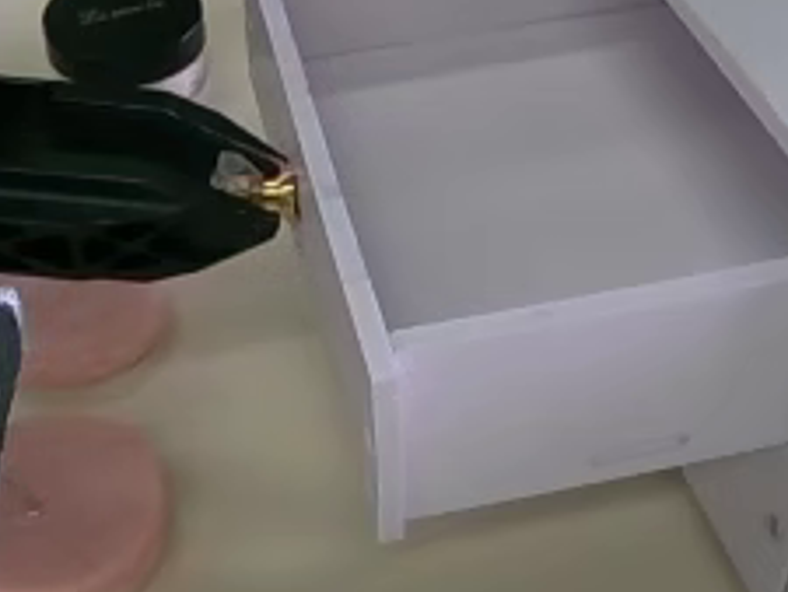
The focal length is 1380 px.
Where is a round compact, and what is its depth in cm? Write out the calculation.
Pixel: (127, 29)
Opposite edges: (47, 33), (204, 33)
Size in the image = 204 − 47 = 157 px
Physical size ≈ 5.1 cm
Depth = focal length × physical size ÷ size in the image = 1380 × 5.1 ÷ 157 = 44.8 cm
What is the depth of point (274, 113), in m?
0.305
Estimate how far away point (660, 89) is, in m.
0.336
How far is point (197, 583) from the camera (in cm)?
31.6
